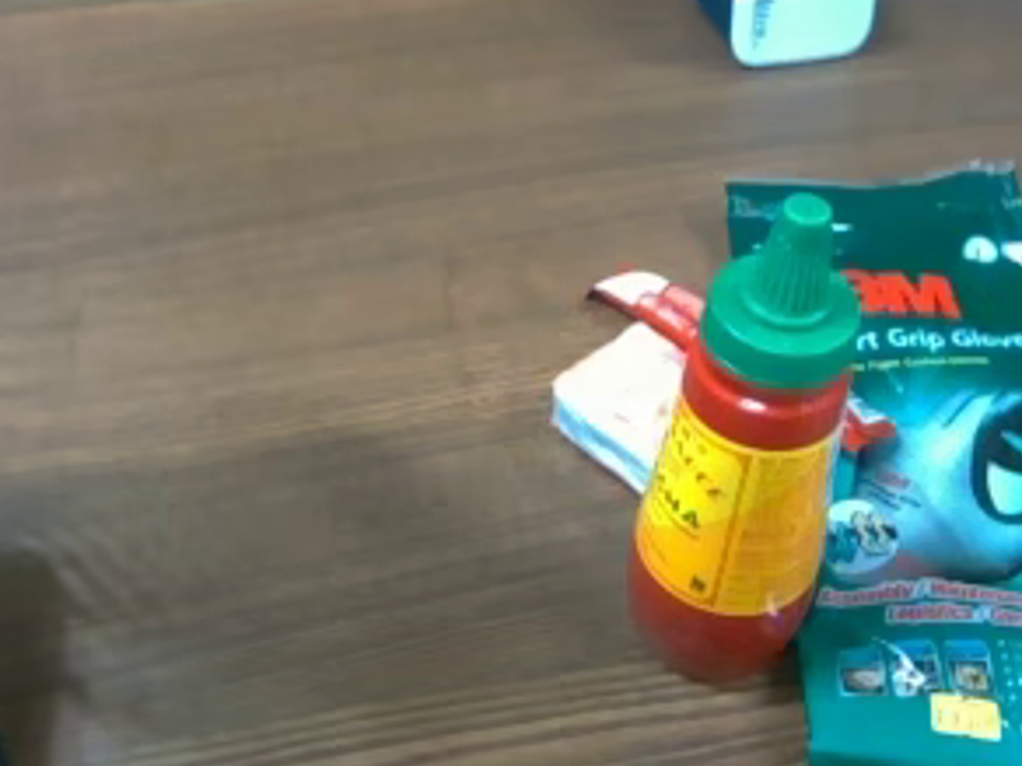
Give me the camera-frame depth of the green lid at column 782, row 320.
28.7cm.
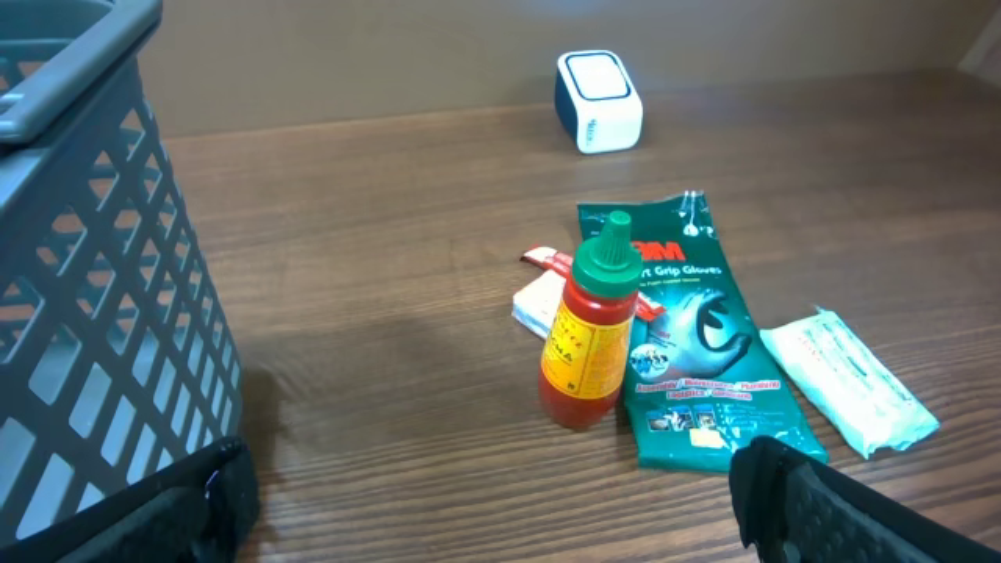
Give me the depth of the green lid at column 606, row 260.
28.7cm.
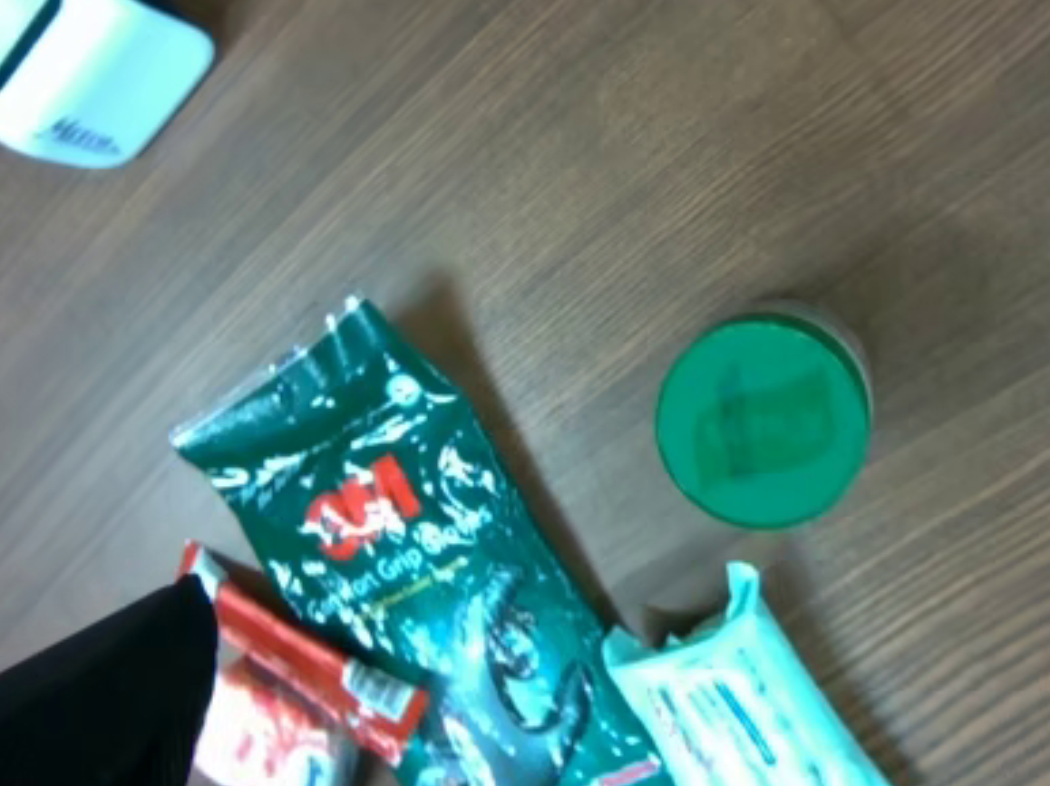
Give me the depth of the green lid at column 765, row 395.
27.0cm.
